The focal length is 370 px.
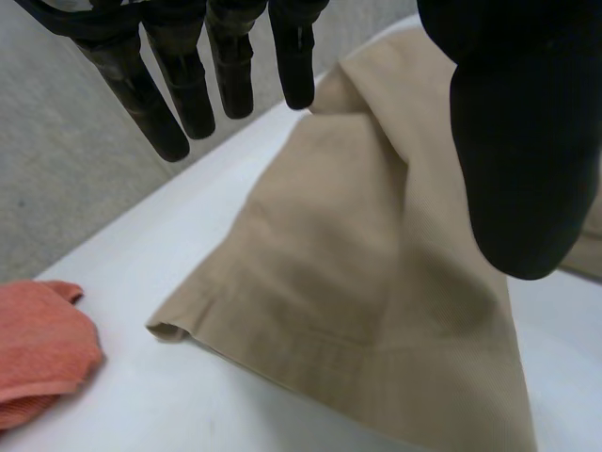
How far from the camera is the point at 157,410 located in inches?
8.87

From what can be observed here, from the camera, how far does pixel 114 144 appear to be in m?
0.606

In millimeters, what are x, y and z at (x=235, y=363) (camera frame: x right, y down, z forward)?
(-41, 84, 229)

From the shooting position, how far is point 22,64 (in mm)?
520

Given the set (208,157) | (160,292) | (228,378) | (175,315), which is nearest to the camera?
(228,378)

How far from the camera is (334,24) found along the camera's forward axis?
2.601ft

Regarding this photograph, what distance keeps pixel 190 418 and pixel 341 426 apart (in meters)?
0.092

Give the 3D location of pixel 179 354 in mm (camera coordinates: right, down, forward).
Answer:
(-86, 88, 258)

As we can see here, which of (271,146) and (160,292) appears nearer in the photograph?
(160,292)

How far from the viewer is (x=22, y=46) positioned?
0.515 m

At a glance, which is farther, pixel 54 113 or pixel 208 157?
pixel 208 157

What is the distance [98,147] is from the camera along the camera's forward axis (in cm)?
59.4

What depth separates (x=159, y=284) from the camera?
354 mm

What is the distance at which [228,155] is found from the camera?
62.3cm

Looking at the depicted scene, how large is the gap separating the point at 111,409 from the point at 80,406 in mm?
34

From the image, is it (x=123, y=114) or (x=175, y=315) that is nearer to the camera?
(x=175, y=315)

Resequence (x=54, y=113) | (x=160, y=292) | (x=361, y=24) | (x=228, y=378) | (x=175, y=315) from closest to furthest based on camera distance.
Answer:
1. (x=228, y=378)
2. (x=175, y=315)
3. (x=160, y=292)
4. (x=54, y=113)
5. (x=361, y=24)

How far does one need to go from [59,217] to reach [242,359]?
51.3 centimetres

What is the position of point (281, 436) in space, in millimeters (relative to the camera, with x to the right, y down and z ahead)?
(-10, 101, 179)

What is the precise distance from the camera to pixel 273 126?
2.105 ft

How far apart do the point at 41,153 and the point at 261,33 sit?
1.428 ft

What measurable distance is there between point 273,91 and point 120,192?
35.1 centimetres

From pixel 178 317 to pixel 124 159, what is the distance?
44.5 centimetres
